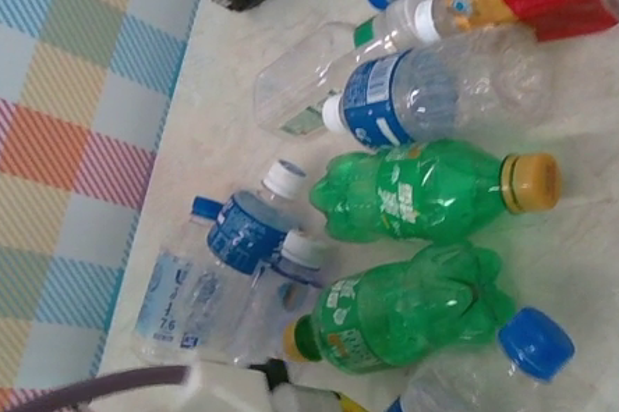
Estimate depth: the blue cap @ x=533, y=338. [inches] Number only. 9.0
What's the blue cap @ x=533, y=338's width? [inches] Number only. 1.1
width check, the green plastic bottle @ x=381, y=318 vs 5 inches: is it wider no
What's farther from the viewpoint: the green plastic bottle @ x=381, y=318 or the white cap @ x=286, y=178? white cap
